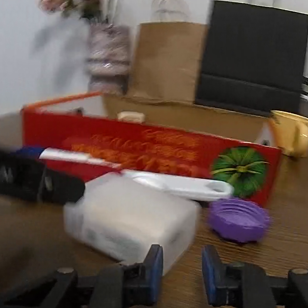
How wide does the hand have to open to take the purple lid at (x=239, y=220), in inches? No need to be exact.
2 inches
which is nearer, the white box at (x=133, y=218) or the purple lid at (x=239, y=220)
the white box
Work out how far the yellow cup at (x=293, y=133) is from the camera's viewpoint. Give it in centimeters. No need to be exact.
53 centimeters
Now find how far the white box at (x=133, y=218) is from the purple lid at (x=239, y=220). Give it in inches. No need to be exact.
4 inches
